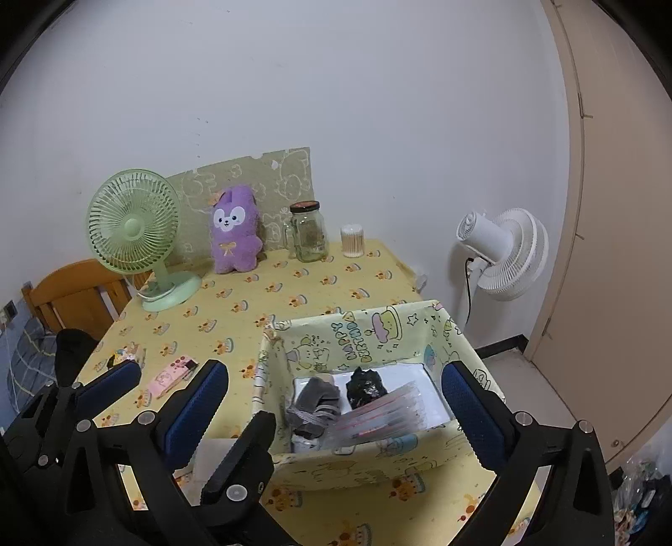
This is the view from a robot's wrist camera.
Input: How far off is the spot at (x=513, y=323) from the spot at (x=423, y=130)?
[A] 1574 millimetres
[B] 1026 millimetres
[C] 3708 millimetres
[D] 2416 millimetres
Output: B
Input: Tell me the distance from the viewpoint to the spot at (x=274, y=185).
[A] 1196 millimetres
[B] 657 millimetres
[C] 361 millimetres
Output: B
Input: Between the spot at (x=494, y=279) and the spot at (x=274, y=185), how far is it?
[A] 987 millimetres
[B] 1447 millimetres
[C] 459 millimetres
[D] 673 millimetres
Output: D
Input: So how far away from us is the spot at (x=455, y=489) in this picture?
[A] 113 millimetres
[B] 175 millimetres
Output: B
Input: Is the spot at (x=513, y=323) nearer the camera than the spot at (x=494, y=279), or is it the reverse?
[A] the spot at (x=494, y=279)
[B] the spot at (x=513, y=323)
Output: A
Input: What's the camera's distance to the spot at (x=526, y=251)?
[A] 349 millimetres
[B] 544 millimetres
Output: B
Input: Of the spot at (x=517, y=376) and the spot at (x=423, y=130), which sits deeper in the scene?
[A] the spot at (x=517, y=376)
[B] the spot at (x=423, y=130)
Output: A
